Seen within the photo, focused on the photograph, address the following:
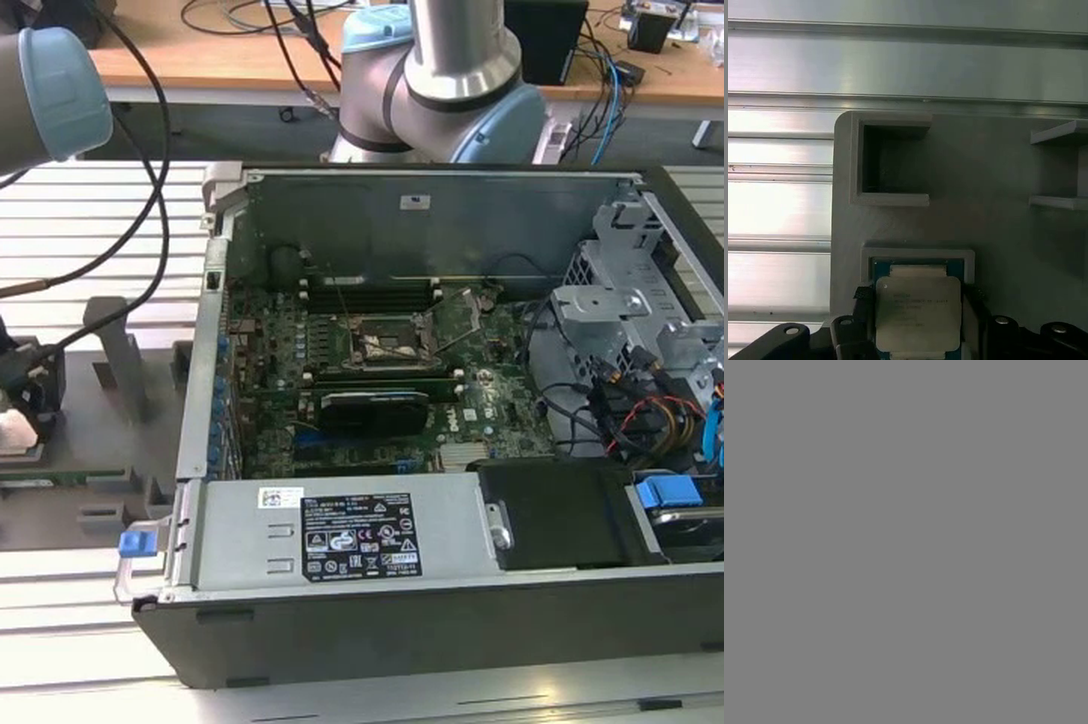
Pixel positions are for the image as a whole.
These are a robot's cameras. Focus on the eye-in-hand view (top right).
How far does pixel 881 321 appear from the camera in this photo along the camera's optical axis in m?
0.14

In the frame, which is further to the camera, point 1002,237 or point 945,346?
point 1002,237

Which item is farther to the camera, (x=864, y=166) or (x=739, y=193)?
(x=739, y=193)

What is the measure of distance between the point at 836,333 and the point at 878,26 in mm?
154

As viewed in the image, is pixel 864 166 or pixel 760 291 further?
pixel 760 291

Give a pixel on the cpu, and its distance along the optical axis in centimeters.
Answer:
(917, 311), 14.1 centimeters

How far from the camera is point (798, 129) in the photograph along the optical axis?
6.45 inches

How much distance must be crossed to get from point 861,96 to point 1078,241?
0.15 m

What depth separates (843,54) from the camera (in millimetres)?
165

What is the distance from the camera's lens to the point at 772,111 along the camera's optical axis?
0.535 feet

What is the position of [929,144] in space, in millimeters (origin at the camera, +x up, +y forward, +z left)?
(19, 161, -11)

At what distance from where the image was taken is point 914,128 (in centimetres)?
12.9

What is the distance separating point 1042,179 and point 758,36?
0.18 meters

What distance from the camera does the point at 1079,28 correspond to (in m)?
0.17

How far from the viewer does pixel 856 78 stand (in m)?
0.17

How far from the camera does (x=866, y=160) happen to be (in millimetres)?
130

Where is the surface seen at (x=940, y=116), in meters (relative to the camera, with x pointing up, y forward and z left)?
(0.034, 0.161, -0.018)
